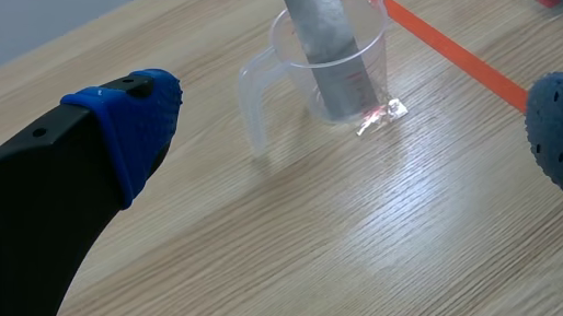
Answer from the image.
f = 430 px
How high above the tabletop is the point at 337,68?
Around 8.1 cm.
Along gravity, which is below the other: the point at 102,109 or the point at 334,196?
The point at 334,196.
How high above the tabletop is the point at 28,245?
Around 23.6 cm.
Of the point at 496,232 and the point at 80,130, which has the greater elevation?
The point at 80,130.
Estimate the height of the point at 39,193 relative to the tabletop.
Around 23.9 cm.
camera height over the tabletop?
Around 29.1 cm.
